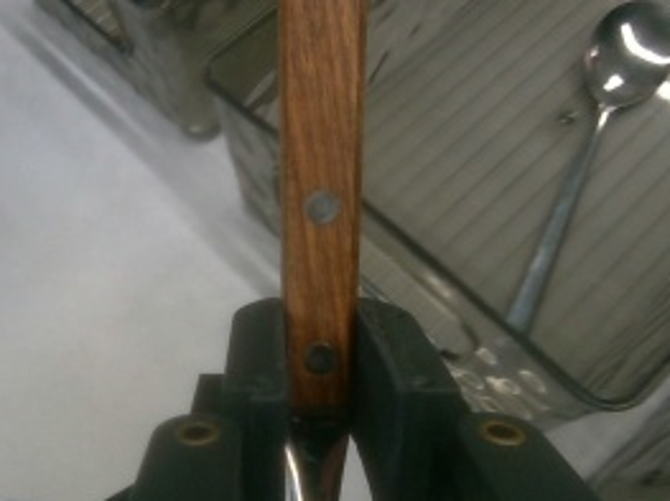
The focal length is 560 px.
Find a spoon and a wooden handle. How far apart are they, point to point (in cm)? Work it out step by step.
Spoon: at (633, 57), depth ≈ 22.8 cm
Wooden handle: at (317, 69), depth ≈ 8.0 cm
Offset across the image ≈ 16.0 cm
Depth offset = 22.8 - 8.0 = 14.8 cm
Straight-line distance = √(offset across the image² + depth offset²) = √(16.0² + 14.8²) = 21.8 cm
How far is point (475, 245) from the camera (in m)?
0.23
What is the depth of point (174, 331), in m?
0.23
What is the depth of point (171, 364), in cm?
22.1
